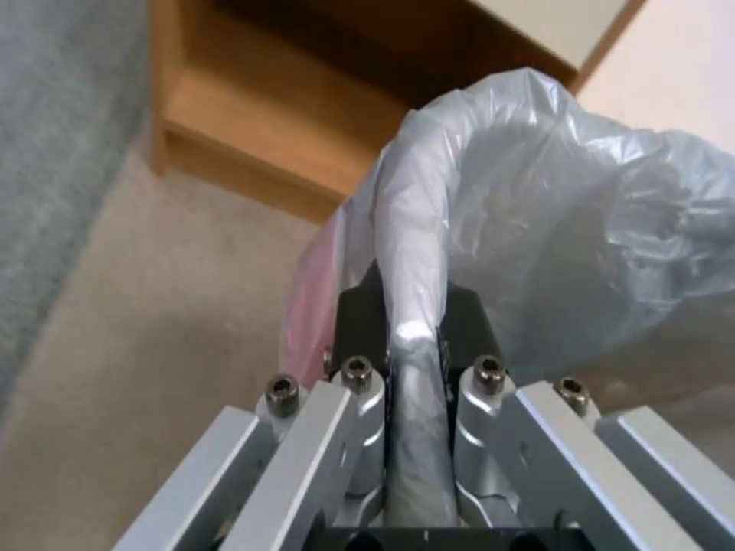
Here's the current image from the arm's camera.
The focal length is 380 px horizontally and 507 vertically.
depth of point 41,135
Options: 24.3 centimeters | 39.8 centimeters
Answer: 39.8 centimeters
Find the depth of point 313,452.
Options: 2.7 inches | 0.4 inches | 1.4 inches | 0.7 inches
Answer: 2.7 inches
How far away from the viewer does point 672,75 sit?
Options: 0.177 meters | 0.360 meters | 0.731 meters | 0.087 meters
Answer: 0.731 meters
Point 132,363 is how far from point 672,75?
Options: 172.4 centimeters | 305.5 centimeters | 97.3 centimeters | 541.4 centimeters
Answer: 97.3 centimeters
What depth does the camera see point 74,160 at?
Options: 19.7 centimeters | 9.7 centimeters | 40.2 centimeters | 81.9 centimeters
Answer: 40.2 centimeters
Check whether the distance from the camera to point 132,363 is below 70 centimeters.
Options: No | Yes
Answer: Yes
